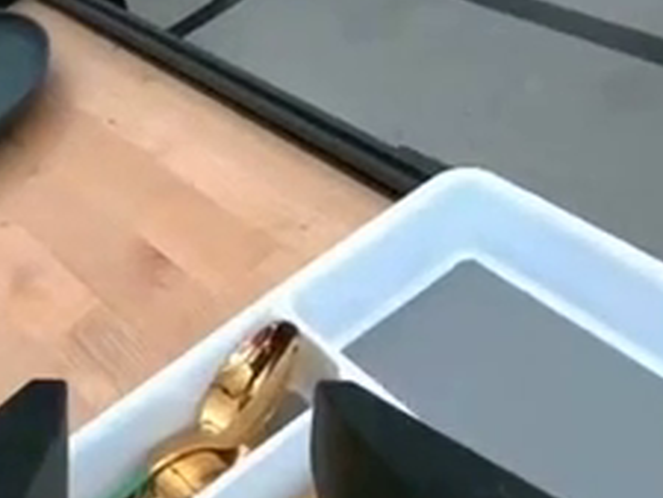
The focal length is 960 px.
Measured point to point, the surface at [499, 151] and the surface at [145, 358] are 137 cm apart.
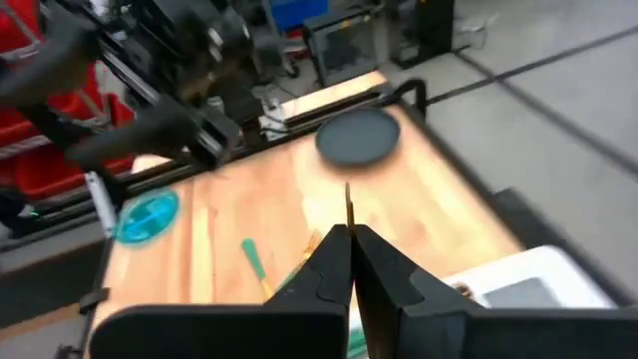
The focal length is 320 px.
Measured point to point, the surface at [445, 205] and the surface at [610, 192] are 135 cm apart.
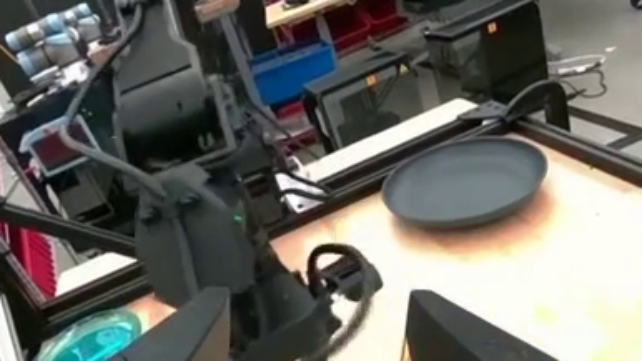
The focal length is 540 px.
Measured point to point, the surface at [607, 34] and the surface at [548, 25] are 52 cm apart.
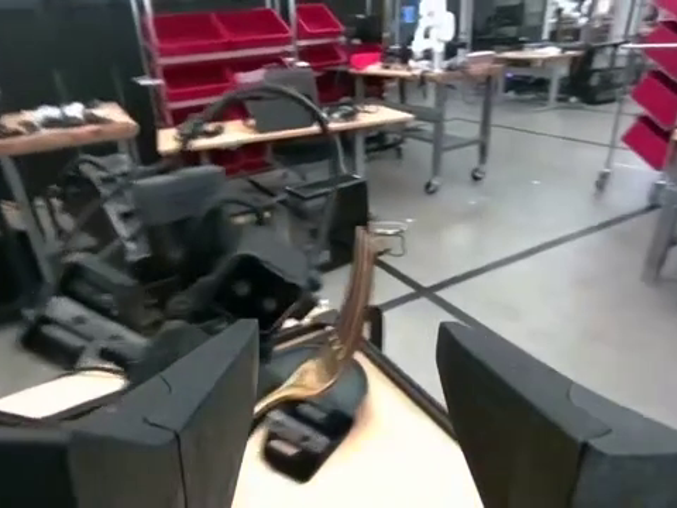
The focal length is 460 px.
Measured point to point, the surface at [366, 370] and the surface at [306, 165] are 282 cm apart.
